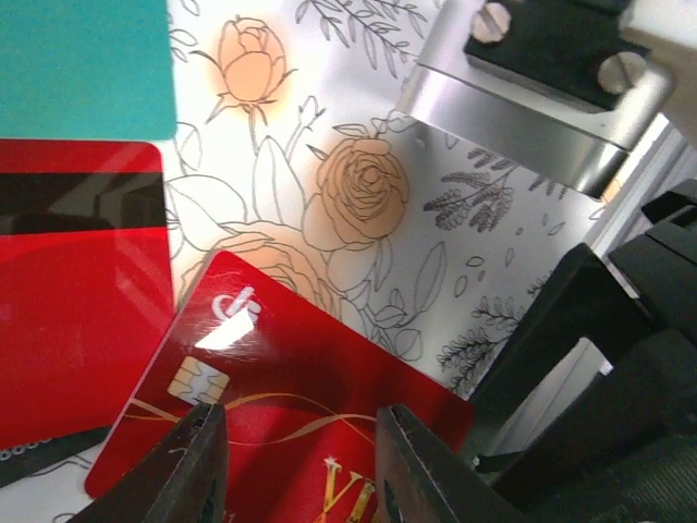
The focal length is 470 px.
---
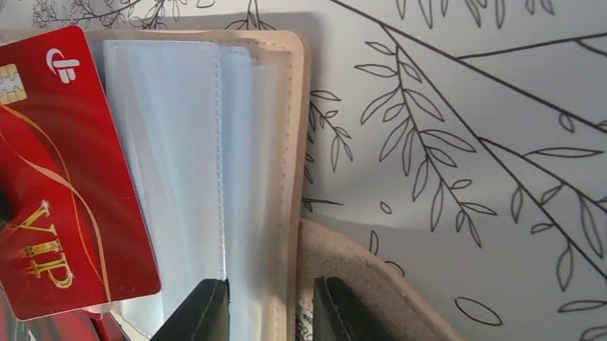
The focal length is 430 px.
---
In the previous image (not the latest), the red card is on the left.
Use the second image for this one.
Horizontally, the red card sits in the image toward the left.
